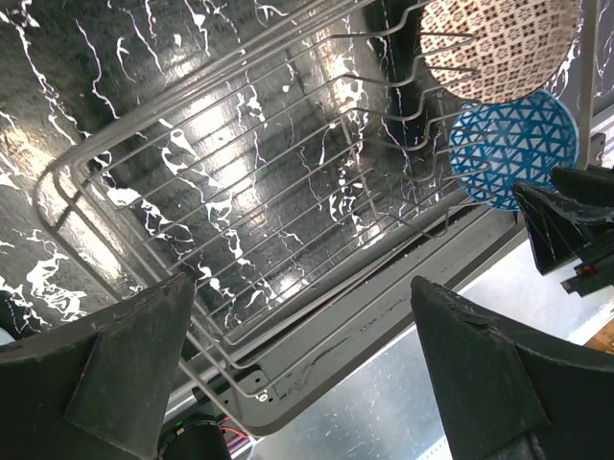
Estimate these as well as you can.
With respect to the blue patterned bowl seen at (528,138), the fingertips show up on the left side of the frame.
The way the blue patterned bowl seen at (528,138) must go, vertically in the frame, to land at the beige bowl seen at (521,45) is up.
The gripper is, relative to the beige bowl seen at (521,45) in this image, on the left.
